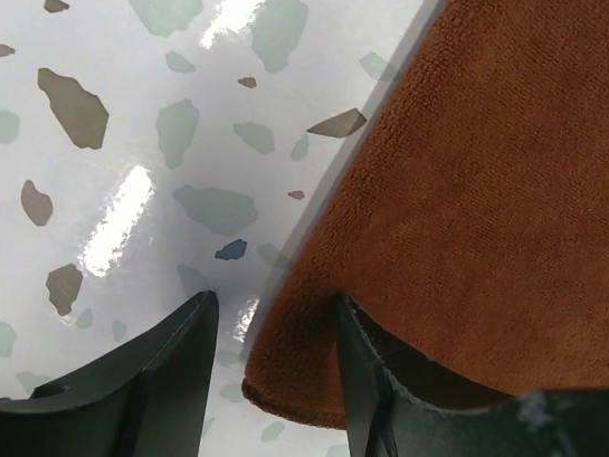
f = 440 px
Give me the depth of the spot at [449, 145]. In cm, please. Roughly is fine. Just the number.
14

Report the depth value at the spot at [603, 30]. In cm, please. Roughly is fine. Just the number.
13

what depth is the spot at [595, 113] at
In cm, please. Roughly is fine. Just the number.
14

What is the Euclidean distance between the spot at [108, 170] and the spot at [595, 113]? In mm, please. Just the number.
155

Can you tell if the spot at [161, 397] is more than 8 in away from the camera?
no

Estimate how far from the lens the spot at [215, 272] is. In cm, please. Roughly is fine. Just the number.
15

